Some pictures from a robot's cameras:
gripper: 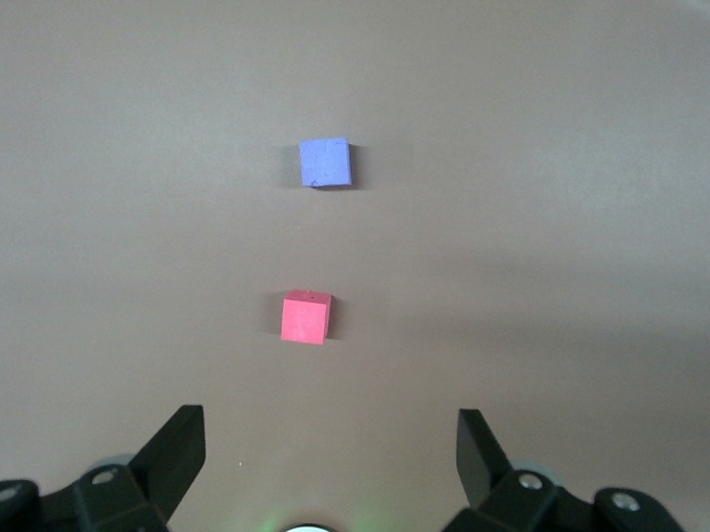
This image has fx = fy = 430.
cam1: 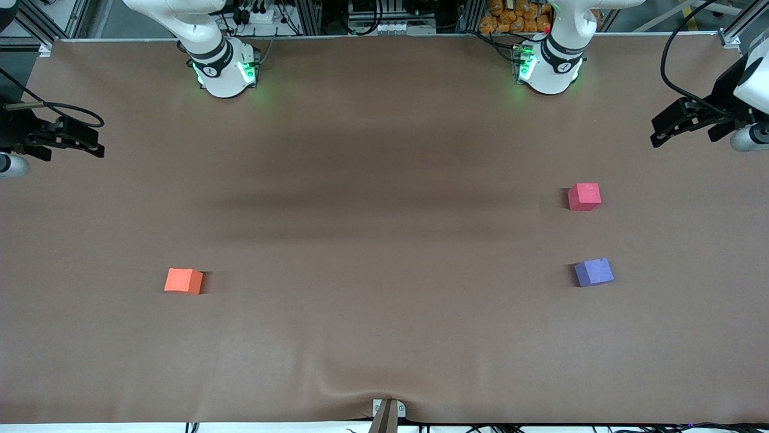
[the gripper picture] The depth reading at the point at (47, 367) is 0.683 m.
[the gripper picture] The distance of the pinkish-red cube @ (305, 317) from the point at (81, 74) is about 0.472 m.
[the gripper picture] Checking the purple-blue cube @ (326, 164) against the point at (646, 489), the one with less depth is the purple-blue cube @ (326, 164).
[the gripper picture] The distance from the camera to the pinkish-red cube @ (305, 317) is 0.596 m.
